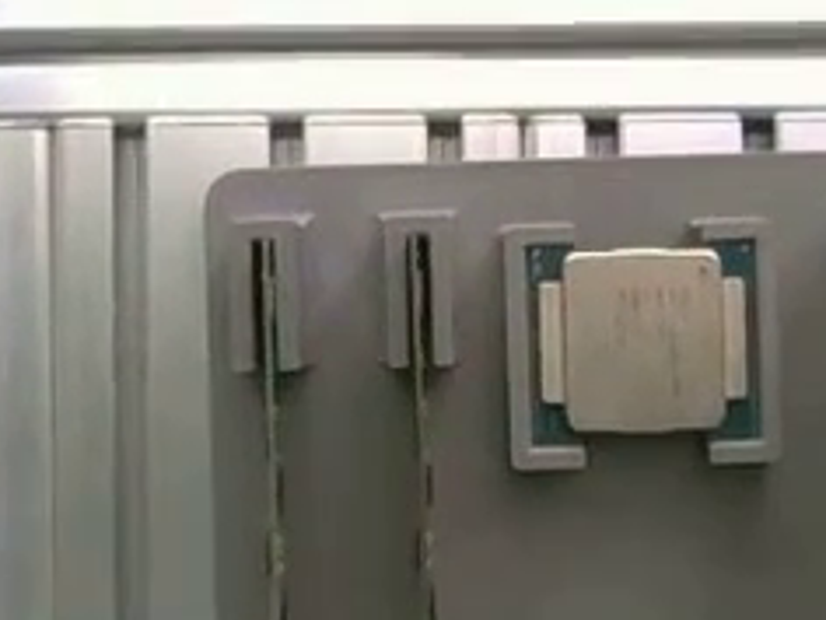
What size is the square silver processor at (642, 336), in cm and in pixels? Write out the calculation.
Physical size: about 4.3 cm
Edge pixels: (642, 250), (642, 432)
Apparent size = 432 - 250 = 182 px
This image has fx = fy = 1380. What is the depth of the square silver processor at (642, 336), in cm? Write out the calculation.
Depth = focal length * physical size / apparent size = 1380 * 4.3 / 182 = 32.6 cm
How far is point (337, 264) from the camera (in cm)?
34.2
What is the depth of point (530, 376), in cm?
33.1
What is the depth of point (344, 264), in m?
0.342
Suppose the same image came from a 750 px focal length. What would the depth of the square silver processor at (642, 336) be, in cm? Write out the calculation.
Depth = focal length * physical size / apparent size = 750 * 4.3 / 182 = 17.7 cm
